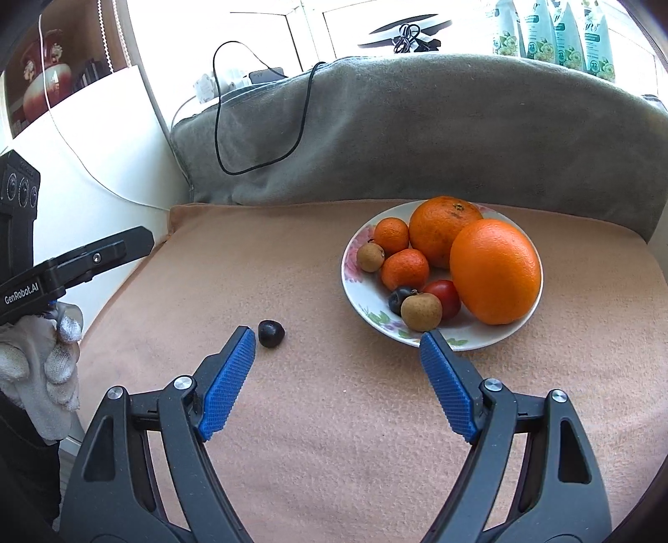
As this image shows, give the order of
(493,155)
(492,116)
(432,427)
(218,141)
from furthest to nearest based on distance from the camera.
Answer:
1. (218,141)
2. (493,155)
3. (492,116)
4. (432,427)

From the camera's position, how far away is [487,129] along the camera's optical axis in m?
0.201

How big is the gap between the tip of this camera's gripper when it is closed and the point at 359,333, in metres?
0.082

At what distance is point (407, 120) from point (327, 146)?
0.320ft

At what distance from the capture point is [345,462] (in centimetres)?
12.9

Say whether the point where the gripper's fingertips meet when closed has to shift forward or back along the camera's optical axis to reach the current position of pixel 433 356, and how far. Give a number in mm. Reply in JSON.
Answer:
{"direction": "back", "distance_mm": 34}

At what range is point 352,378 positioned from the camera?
0.178 meters

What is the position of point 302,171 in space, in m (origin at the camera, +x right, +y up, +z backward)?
(-0.043, 0.119, -0.316)

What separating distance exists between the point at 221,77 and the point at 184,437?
0.439 m

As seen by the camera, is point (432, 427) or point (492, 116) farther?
point (492, 116)

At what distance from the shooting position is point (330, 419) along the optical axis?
155 mm

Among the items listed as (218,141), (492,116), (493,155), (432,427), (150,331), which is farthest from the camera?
(218,141)

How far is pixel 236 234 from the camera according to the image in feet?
1.241

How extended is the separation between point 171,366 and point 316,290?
181mm

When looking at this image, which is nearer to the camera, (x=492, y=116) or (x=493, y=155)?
(x=492, y=116)

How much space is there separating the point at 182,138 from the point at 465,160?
472 millimetres

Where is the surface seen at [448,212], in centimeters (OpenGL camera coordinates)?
(9.4, 4.3, -19.7)

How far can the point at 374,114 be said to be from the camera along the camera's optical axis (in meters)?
0.232

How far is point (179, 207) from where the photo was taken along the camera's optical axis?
444mm

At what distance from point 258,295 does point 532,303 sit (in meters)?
0.254

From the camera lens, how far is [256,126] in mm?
297

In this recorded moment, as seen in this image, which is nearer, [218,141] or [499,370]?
[499,370]

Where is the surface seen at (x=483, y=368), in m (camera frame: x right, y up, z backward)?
(0.106, -0.075, -0.152)

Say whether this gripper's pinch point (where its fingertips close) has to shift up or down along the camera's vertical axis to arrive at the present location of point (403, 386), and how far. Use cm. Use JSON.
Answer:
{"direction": "down", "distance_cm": 5.0}

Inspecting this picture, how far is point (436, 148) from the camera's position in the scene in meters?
0.239

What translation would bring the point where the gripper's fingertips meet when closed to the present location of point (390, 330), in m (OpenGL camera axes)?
(0.036, -0.009, -0.039)

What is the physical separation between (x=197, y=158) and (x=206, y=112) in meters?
0.095
